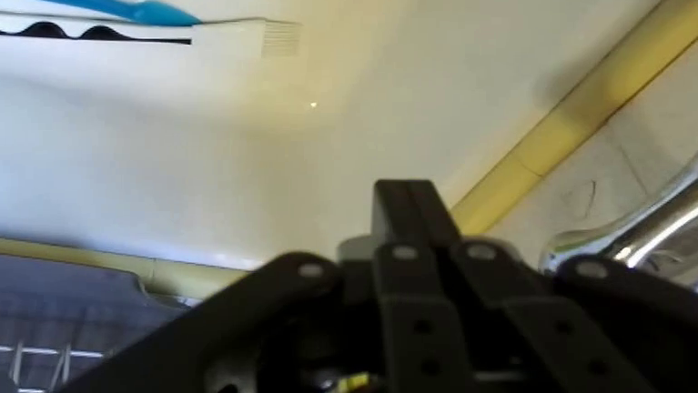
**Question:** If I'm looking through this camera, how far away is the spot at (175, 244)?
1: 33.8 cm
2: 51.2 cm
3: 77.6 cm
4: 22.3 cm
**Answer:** 2

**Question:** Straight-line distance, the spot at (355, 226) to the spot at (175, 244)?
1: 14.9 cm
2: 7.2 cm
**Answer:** 1

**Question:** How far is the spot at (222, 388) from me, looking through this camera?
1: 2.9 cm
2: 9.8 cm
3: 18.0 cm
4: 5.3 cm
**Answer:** 2

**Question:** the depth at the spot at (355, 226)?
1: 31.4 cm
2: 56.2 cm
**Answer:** 2

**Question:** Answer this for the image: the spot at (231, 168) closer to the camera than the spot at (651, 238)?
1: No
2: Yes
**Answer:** 1

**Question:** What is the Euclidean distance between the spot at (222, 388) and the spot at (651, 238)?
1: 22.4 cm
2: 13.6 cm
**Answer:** 1

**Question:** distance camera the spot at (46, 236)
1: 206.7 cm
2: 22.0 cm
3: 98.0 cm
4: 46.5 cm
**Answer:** 4

